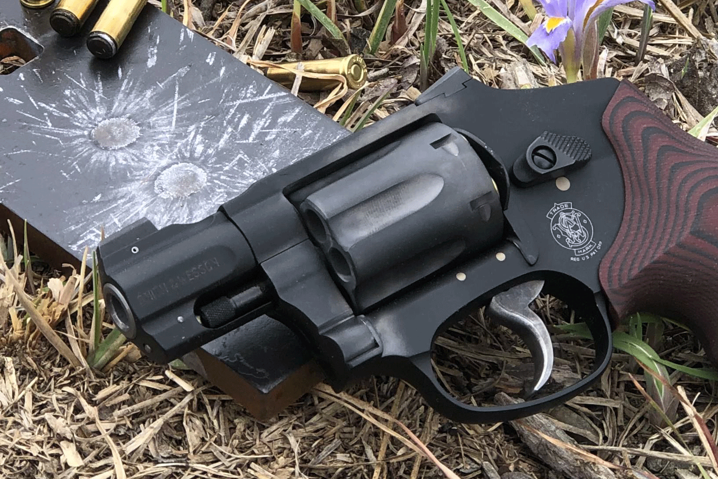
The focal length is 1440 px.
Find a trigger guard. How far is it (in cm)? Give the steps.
Pixel: (508, 411)
Edges: (424, 399), (611, 355)
Size in the image = sqrt((611 - 424)**2 + (399 - 355)**2) = 192 px
True size ~ 4.3 cm
Distance from the camera = focal length * true size / size in the image = 1440 * 4.3 / 192 = 32.2 cm
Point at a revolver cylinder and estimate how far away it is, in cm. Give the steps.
Pixel: (403, 213)
Edges: (325, 254), (487, 169)
Size in the image = sqrt((487 - 325)**2 + (254 - 169)**2) = 183 px
True size ~ 3.9 cm
Distance from the camera = focal length * true size / size in the image = 1440 * 3.9 / 183 = 30.7 cm
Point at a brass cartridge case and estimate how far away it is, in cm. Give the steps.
Pixel: (321, 68)
Edges: (266, 75), (366, 70)
Size in the image = sqrt((366 - 266)**2 + (75 - 70)**2) = 100 px
True size ~ 2.8 cm
Distance from the camera = focal length * true size / size in the image = 1440 * 2.8 / 100 = 40.3 cm
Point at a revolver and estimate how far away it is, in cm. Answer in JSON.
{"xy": [517, 243], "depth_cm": 32.0}
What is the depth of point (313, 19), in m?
0.419
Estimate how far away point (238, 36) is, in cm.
41.4
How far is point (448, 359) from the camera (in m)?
0.353
